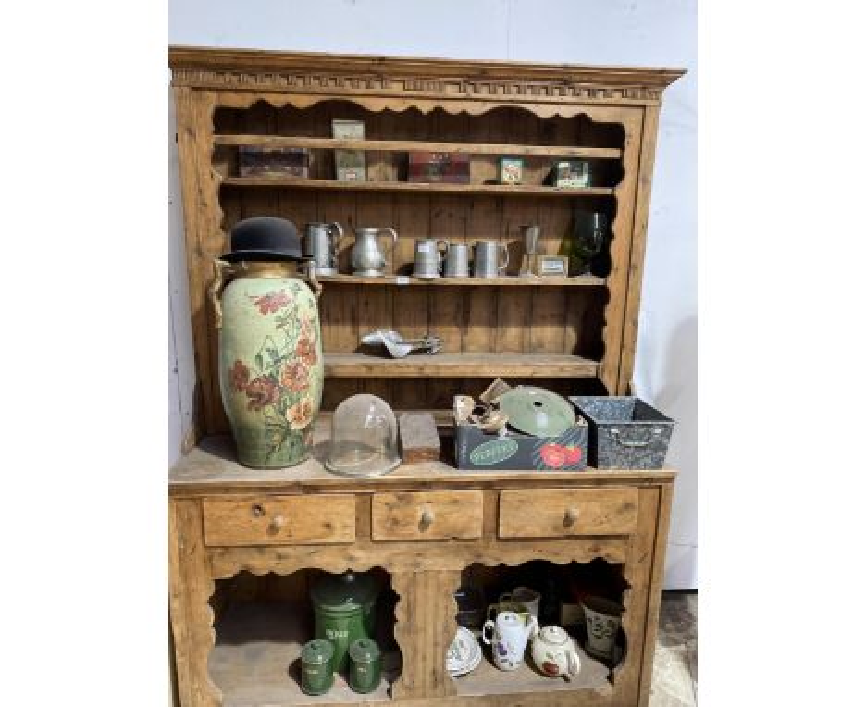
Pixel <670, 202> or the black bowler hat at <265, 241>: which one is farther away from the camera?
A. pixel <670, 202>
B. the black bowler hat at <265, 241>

A.

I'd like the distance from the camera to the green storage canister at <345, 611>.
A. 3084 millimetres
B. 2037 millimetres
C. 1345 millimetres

B.

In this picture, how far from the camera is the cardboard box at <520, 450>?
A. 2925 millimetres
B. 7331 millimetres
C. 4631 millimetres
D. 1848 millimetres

D.

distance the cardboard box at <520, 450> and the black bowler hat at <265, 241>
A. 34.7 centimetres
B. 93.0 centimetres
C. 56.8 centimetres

B.

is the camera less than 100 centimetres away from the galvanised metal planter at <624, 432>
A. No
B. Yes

A.

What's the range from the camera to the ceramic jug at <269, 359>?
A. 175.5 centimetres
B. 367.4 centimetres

A.

